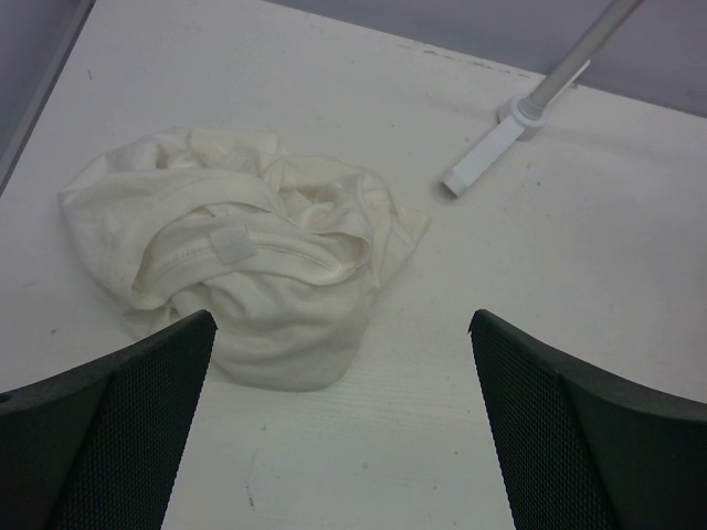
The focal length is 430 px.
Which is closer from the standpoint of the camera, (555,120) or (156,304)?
(156,304)

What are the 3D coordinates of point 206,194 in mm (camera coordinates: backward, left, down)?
(-325, 117, -56)

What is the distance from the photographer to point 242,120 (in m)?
0.483

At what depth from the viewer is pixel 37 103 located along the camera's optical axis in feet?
1.450

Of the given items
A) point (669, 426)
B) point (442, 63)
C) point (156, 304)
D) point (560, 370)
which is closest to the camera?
point (669, 426)

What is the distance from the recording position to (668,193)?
605 mm

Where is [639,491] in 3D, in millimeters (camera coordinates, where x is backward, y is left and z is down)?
(-67, -44, 35)

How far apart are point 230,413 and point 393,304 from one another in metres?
0.184

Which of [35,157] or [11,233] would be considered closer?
[11,233]

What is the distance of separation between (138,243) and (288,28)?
1.259 ft

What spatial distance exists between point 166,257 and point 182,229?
0.028 metres

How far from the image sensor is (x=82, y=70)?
1.514 ft

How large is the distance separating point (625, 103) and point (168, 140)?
66.6 centimetres

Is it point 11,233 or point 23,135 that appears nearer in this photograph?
point 11,233

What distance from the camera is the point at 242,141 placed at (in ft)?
1.517

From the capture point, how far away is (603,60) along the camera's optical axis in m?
0.654

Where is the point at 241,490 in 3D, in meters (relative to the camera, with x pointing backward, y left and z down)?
(-0.342, 0.095, 0.178)

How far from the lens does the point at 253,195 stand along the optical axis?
0.329 meters

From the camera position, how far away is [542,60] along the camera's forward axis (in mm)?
656

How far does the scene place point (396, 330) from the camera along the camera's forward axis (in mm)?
427

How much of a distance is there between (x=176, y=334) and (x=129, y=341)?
29.0 cm

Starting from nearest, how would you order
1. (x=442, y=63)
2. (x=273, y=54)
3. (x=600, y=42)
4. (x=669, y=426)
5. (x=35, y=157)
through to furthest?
(x=669, y=426) < (x=35, y=157) < (x=600, y=42) < (x=273, y=54) < (x=442, y=63)

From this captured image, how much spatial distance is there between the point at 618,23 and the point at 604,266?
266 mm
